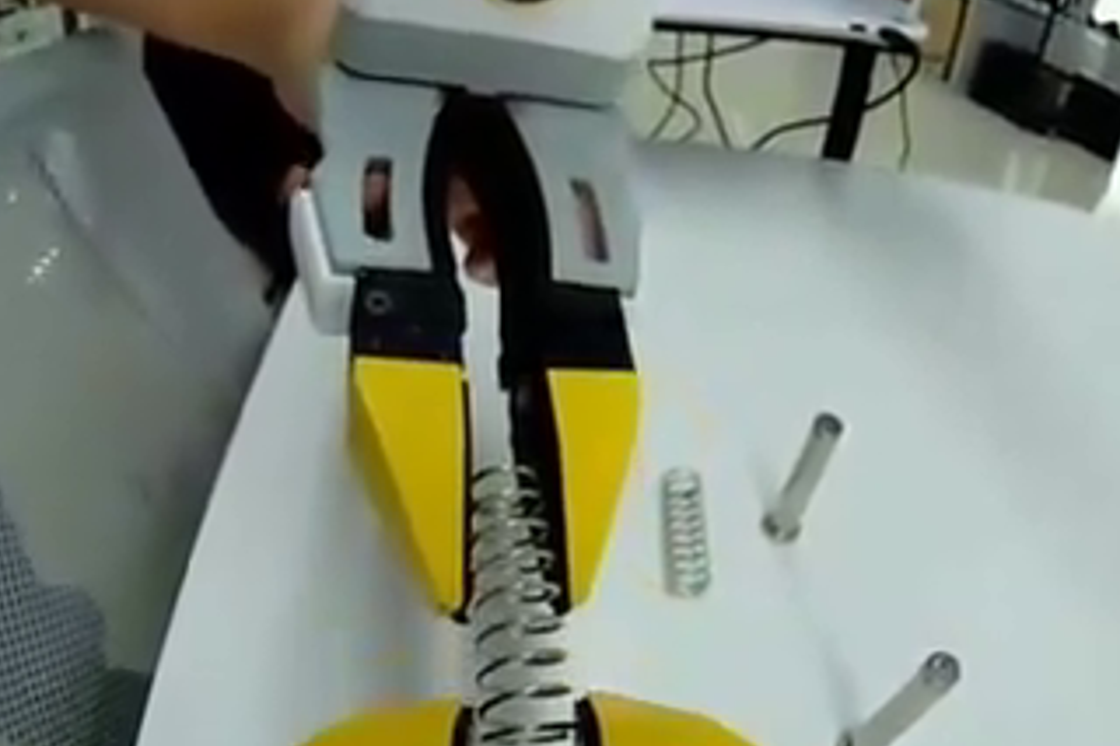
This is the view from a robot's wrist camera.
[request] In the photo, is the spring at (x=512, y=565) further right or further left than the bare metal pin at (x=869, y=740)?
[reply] left
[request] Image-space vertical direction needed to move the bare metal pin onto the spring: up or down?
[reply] up
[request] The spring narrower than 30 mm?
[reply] yes
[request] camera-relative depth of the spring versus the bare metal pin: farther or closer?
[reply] closer
